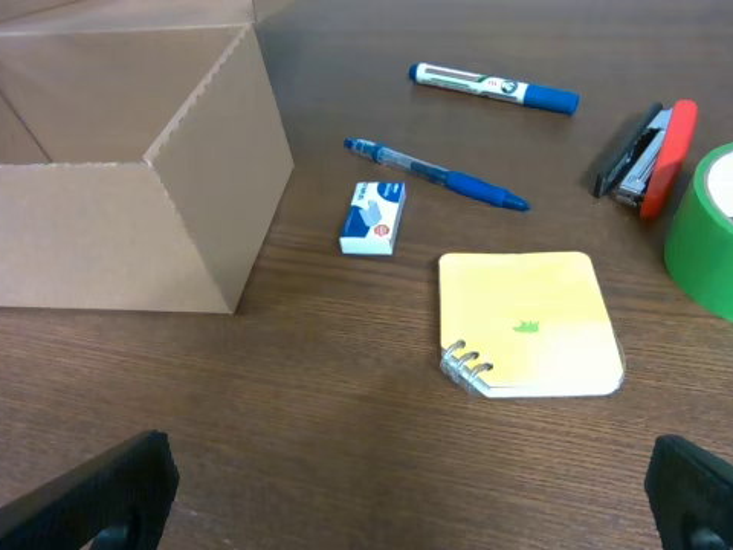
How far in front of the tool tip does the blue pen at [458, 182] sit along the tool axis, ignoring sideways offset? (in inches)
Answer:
Approx. 9.5 inches.
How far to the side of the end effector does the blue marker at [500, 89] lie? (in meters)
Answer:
Should be 0.065 meters right.
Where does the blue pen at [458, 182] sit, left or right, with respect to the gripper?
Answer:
Right, judging by the image.
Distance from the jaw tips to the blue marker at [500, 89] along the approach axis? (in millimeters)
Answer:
It's 337 millimeters.
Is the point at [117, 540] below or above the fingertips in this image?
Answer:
In the image, the point at [117, 540] is below the fingertips.
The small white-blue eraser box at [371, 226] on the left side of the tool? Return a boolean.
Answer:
True
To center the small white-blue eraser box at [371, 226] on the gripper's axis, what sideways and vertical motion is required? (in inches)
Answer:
Move the gripper 1.0 inches left and 1.0 inches down.
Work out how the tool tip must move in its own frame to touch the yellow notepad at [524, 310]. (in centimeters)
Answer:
In the end effector's own frame, reaching the yellow notepad at [524, 310] takes a move of 5.4 centimeters right, 4.7 centimeters down and 14.4 centimeters forward.
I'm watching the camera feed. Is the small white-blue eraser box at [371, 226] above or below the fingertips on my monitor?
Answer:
In the picture, the small white-blue eraser box at [371, 226] is above the fingertips.
